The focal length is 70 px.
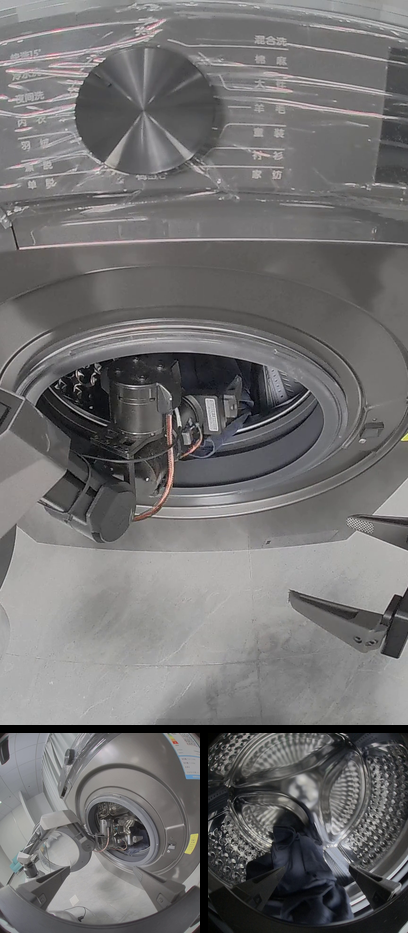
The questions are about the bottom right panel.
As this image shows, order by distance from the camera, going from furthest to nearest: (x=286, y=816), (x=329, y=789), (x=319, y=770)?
(x=286, y=816) → (x=329, y=789) → (x=319, y=770)

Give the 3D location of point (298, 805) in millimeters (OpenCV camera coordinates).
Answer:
(-28, -77, 180)

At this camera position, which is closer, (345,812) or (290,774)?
(290,774)

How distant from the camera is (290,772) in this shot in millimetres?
129

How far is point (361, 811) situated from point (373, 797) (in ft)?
0.23

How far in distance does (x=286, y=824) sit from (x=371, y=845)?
0.29m

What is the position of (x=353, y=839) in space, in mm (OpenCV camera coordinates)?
(183, 26, 237)

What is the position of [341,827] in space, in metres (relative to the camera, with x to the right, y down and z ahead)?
(0.140, -0.024, 0.259)

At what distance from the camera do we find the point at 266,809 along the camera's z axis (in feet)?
0.58

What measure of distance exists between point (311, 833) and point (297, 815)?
0.08 meters

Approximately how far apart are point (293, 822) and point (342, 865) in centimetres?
19.6

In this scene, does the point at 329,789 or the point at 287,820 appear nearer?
the point at 329,789

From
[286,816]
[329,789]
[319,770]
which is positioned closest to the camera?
[319,770]

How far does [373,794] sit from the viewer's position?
15.8 cm

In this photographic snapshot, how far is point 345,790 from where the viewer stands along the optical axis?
0.19 metres

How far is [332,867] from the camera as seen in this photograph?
0.20 m

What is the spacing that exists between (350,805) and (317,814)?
0.485 ft

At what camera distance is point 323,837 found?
0.825ft

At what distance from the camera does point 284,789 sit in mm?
155

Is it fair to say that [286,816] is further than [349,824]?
No

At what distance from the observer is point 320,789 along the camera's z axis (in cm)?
15.7

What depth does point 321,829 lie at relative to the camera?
22.6cm

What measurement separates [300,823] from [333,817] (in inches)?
4.58
